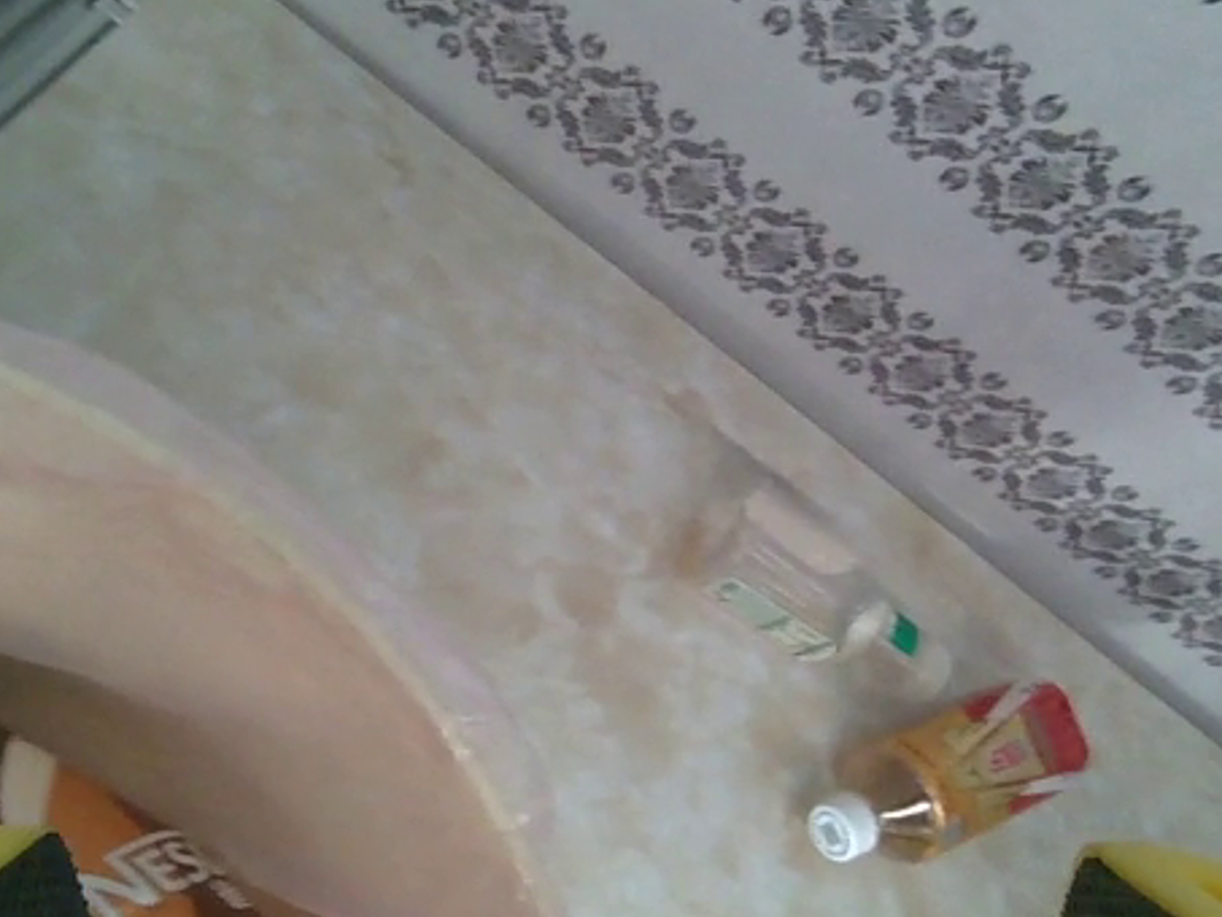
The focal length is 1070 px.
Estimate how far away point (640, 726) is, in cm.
53.6
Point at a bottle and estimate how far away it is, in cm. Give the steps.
Position in the image: (934, 786)
Endpoints: (921, 725), (969, 836)
Size in pixels = √((969 − 921)² + (836 − 725)²) = 121 px
Real size ≈ 6.0 cm
Depth = focal length × real size ÷ size in pixels = 1070 × 6.0 ÷ 121 = 53.1 cm
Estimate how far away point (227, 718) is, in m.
0.194
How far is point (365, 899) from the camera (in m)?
0.183
